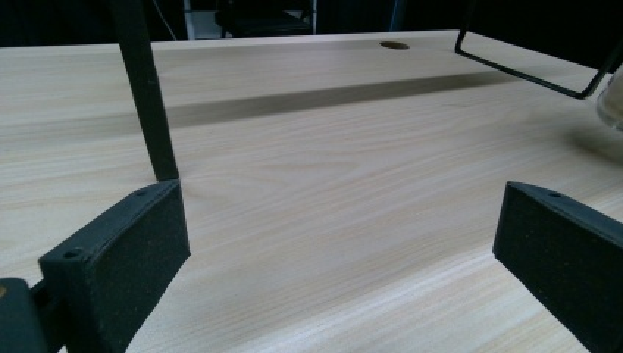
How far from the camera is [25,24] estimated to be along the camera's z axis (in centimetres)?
119.3

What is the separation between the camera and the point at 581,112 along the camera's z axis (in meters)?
0.382

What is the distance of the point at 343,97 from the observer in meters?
0.352

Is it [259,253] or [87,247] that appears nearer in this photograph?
[87,247]

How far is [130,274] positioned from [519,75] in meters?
0.575

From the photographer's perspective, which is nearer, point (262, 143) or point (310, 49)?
point (262, 143)

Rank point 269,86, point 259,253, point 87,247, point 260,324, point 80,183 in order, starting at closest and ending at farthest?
point 87,247, point 260,324, point 259,253, point 80,183, point 269,86

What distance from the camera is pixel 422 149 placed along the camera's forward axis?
0.883ft

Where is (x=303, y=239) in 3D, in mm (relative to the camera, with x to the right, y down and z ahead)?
(-3, 34, 174)

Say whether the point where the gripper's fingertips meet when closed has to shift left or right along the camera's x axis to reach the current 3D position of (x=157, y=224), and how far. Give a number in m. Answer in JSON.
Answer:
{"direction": "left", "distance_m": 0.049}

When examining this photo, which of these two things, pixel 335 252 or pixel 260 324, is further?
pixel 335 252

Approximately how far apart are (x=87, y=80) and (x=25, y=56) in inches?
4.79

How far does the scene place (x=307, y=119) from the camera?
11.71 inches

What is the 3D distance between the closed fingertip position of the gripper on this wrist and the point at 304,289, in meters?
0.060

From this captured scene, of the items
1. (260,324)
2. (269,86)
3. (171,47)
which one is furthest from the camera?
(171,47)

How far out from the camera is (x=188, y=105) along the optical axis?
0.304 m

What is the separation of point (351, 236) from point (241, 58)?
0.355 meters

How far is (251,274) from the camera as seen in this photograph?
5.99 inches

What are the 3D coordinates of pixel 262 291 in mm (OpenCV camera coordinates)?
(-22, 53, 145)

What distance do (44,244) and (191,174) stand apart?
85 mm

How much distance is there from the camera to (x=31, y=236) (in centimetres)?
15.9

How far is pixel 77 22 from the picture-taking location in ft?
5.611

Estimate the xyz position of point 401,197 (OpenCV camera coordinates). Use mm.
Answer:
(61, 14, 211)

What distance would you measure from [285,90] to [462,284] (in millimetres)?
270

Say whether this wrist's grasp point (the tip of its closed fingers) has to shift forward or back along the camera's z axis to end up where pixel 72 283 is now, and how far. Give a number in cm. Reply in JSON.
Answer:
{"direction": "back", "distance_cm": 5.5}

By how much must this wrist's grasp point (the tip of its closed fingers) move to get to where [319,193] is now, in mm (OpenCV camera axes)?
(-4, 5, 95)

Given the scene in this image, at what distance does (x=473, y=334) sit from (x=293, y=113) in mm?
230
